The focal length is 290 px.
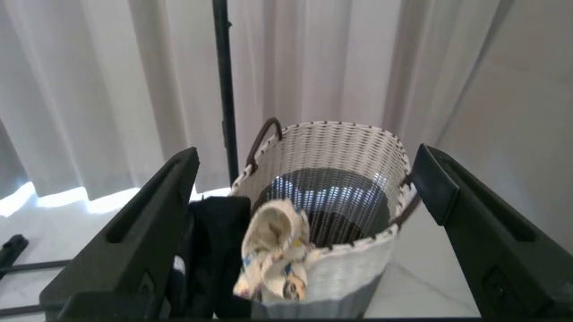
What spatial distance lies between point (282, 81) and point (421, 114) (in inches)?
21.50

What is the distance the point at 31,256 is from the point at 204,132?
646 millimetres

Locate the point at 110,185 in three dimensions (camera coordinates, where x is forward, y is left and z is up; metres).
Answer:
(1.021, 0.618, -0.090)

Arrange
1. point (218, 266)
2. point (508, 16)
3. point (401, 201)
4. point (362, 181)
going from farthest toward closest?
point (508, 16), point (362, 181), point (401, 201), point (218, 266)

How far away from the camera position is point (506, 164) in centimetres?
99.9

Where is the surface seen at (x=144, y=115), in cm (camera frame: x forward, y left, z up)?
(92.2, 44.7, 14.4)

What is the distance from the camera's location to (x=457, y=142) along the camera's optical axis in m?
1.192

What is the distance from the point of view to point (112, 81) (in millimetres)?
855

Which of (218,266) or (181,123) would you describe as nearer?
(218,266)

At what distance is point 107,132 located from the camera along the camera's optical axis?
0.932 meters

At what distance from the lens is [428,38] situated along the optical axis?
3.043 ft

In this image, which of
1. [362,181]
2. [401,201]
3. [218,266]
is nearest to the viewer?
[218,266]

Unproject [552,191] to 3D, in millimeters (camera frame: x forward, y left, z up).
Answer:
(859, -818, -96)

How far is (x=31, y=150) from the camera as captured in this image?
93.5 cm

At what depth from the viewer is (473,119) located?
1117mm

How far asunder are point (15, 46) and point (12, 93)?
145mm

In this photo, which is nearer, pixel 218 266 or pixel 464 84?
pixel 218 266

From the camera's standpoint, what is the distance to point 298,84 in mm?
926

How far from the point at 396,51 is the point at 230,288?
2.781ft

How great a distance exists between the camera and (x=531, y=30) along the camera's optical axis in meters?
0.913

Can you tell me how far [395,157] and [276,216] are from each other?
0.463m

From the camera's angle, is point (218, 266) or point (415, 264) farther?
point (415, 264)

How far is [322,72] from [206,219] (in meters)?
0.682
